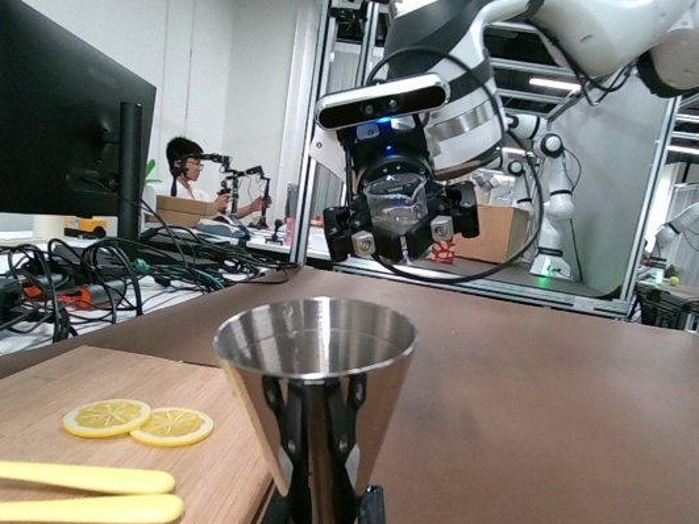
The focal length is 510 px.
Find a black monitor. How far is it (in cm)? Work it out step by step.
Location: (70, 115)
Edge pixels: (52, 214), (74, 36)
Apparent span = sqrt((74 - 52)**2 + (214 - 36)**2) = 179 px
True span ~ 31.7 cm
Distance from the camera = focal length * true span / apparent span = 510 * 31.7 / 179 = 90.3 cm
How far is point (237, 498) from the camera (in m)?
0.296
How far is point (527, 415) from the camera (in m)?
0.564
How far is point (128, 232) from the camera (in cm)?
105.1
